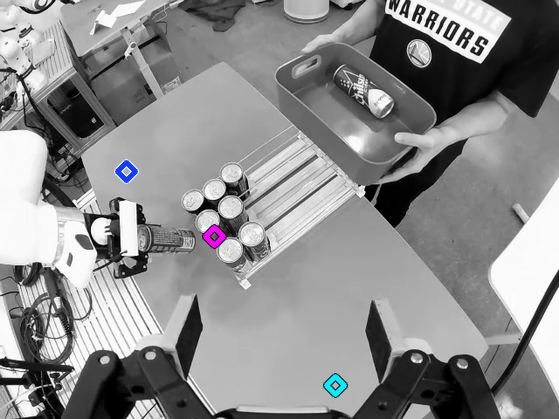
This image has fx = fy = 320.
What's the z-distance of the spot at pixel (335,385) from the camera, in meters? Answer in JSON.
{"answer_m": 0.616}
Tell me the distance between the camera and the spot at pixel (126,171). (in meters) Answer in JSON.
{"answer_m": 0.864}
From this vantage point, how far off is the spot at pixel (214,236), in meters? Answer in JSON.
{"answer_m": 0.638}
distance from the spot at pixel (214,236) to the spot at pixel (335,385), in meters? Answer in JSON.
{"answer_m": 0.419}
